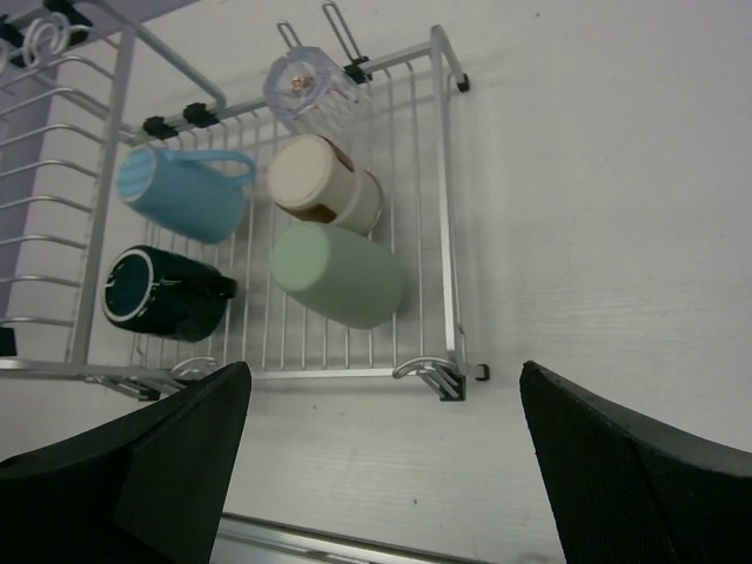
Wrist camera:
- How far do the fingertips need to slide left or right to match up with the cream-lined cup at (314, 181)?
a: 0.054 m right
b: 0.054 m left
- b
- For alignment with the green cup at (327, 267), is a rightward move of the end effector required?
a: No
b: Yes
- a
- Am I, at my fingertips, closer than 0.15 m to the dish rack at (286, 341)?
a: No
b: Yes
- a
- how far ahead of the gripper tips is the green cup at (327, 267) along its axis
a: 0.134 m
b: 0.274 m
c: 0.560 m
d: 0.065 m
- a
